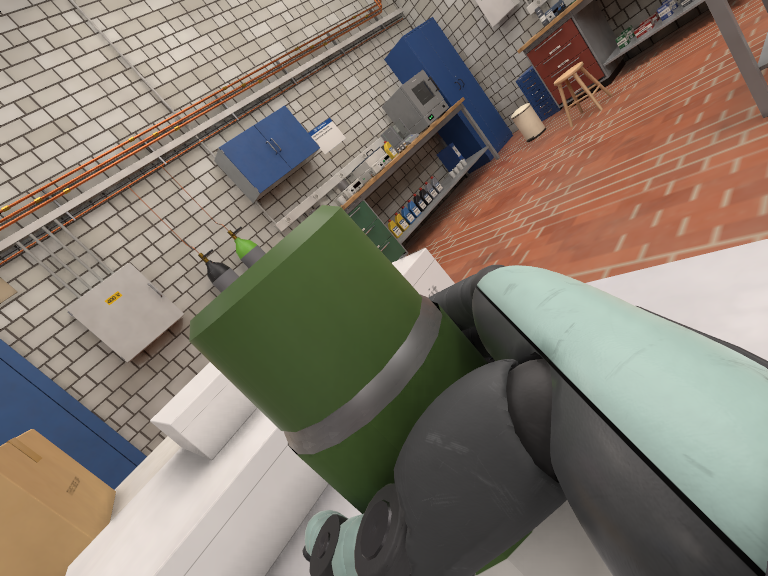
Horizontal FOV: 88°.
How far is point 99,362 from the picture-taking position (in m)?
3.261

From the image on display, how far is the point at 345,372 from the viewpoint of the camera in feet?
0.331

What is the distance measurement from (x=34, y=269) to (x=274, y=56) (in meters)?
3.248

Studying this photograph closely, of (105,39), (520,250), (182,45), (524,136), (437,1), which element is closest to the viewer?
(520,250)

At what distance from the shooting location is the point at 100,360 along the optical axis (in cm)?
326.4

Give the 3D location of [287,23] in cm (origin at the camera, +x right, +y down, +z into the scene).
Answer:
(-114.4, -313.6, 474.0)

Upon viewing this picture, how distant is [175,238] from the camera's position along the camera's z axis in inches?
146.02

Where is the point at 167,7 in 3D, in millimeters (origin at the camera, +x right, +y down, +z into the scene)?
(-2186, -2833, 4037)

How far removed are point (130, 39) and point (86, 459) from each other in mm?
3763

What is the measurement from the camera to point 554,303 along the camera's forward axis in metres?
0.084

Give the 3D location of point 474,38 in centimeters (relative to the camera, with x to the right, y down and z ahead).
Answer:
(122.6, -338.1, 541.7)

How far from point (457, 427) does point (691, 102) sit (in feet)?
10.948

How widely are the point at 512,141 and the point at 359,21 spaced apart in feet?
8.548

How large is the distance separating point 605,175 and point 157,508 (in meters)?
2.849

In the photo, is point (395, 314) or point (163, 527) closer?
point (395, 314)

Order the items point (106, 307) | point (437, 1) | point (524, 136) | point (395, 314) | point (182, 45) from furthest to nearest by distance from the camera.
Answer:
1. point (437, 1)
2. point (524, 136)
3. point (182, 45)
4. point (106, 307)
5. point (395, 314)

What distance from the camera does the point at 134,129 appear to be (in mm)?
3688

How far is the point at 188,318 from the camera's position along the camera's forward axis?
3.649m

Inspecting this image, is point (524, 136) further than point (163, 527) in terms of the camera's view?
Yes

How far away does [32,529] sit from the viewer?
0.780 meters

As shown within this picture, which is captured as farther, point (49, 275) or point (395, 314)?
point (49, 275)

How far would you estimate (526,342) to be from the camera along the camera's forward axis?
8.3 centimetres

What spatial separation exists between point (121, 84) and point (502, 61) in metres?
4.531
